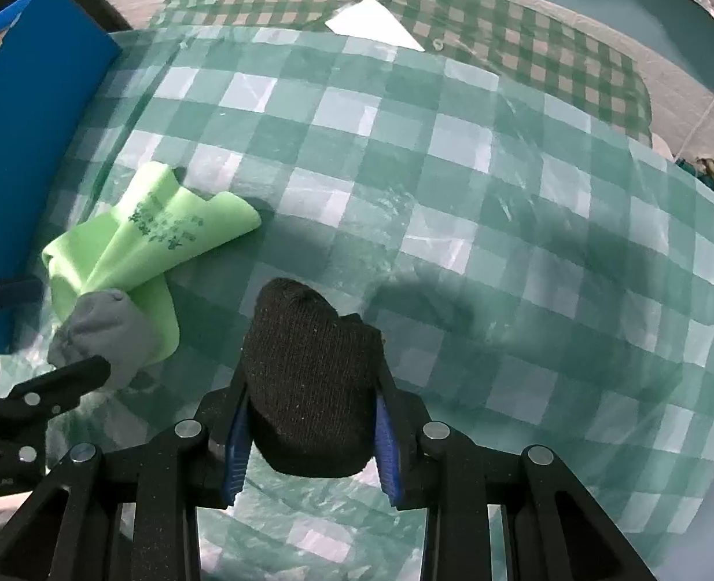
the green cloth near (142, 240)-the white paper near (374, 22) closer to camera - The green cloth.
nearer to lens (the checked shirt near (442, 25) / the rolled dark knit sock near (312, 372)) - The rolled dark knit sock.
farther from lens, the grey sock near (107, 337) or the spot at pixel (293, 538) - The spot at pixel (293, 538).
more distant: the spot at pixel (303, 358) or the spot at pixel (246, 291) - The spot at pixel (246, 291).
depth to the spot at pixel (229, 438) - 7.3cm.
range to the spot at pixel (138, 199) - 18.8cm.
dist the spot at pixel (138, 199) to the grey sock near (107, 337) - 9.3cm.
the checked shirt near (442, 25) to the green cloth near (142, 240) dist - 66.8cm.
